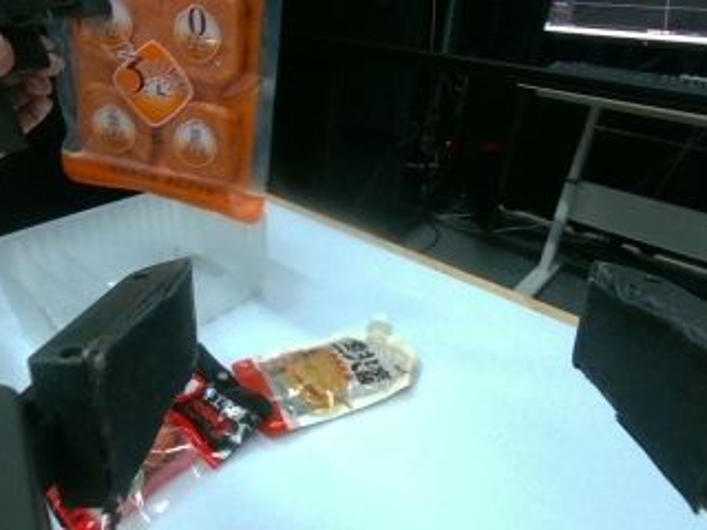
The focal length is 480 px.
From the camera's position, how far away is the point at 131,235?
52.4 cm

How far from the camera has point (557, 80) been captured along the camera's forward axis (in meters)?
1.087

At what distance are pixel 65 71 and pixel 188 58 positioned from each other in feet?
0.341

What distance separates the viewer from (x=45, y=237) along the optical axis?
0.450 meters

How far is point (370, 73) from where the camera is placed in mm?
1623

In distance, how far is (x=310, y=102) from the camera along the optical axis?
1.694m

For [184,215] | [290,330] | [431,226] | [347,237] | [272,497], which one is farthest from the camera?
[431,226]

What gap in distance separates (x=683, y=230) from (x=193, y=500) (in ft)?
5.701

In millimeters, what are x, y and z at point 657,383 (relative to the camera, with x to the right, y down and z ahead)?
(47, 18, 76)

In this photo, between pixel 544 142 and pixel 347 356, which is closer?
pixel 347 356

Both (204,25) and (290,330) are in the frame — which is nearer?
(204,25)

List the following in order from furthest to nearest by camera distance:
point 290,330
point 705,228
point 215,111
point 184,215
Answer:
point 705,228 > point 184,215 > point 290,330 > point 215,111

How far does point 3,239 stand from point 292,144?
1436 mm

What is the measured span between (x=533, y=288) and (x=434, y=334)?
136.1 centimetres

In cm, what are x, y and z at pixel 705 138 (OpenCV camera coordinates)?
(115.7, -41.8, 160.6)

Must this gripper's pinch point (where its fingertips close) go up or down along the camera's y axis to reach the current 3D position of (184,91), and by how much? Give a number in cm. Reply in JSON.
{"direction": "up", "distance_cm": 13.7}

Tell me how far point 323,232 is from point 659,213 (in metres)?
1.391

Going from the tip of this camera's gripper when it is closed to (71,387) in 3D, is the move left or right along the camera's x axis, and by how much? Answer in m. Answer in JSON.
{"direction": "left", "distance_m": 0.041}

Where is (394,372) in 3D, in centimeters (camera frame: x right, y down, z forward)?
(3.6, 9.5, 43.0)

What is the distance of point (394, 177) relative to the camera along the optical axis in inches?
70.61

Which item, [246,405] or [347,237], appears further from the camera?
[347,237]

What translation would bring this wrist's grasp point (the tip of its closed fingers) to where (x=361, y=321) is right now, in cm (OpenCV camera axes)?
(0.3, 5.3, 39.9)

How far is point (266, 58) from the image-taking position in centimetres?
35.3

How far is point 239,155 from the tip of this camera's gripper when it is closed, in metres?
0.291

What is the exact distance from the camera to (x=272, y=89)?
36.6cm

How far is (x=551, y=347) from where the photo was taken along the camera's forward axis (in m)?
0.498

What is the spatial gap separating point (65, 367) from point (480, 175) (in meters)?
2.274
